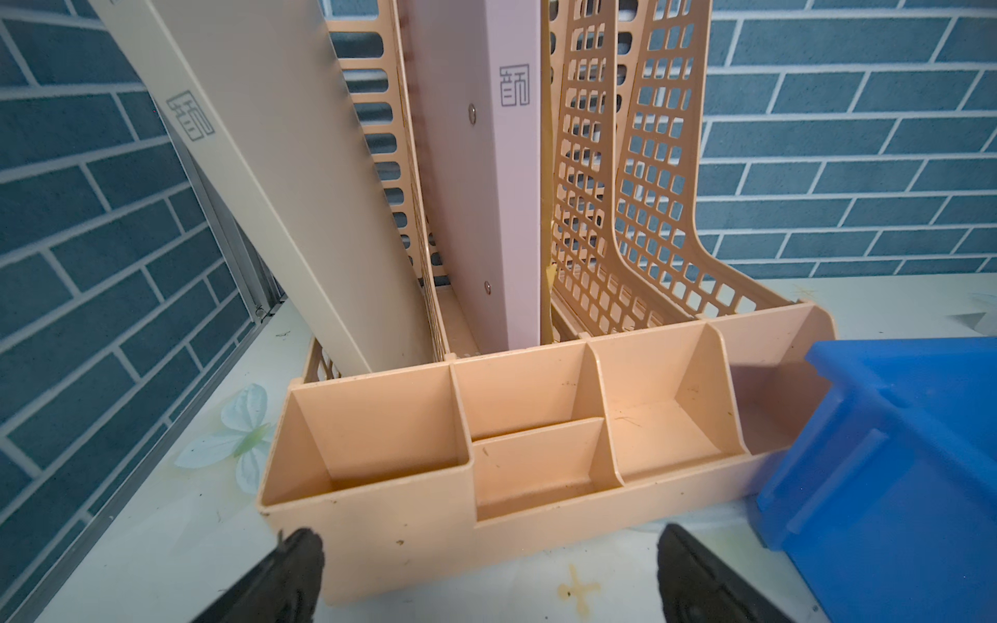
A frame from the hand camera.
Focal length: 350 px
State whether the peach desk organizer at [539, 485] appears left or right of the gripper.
Right.
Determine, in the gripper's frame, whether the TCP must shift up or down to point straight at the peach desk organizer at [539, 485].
Down.
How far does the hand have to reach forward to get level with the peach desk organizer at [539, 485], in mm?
~91 millimetres.
